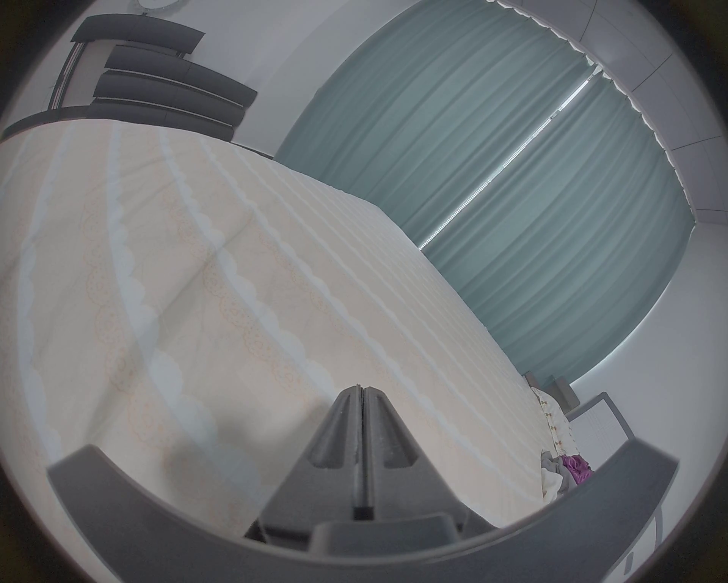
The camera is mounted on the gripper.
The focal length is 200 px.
* **pixel 375,329 distance from viewpoint (cm):** 22
* **pixel 360,165 depth from viewpoint (cm):** 138
* **camera proximity pixel 254,429 vs pixel 418,337:** pixel 254,429
* **depth of pixel 394,194 (cm):** 133
* **pixel 394,194 ↔ pixel 254,429 distance (cm):** 149
* **pixel 430,158 vs pixel 271,378 nearer:** pixel 271,378
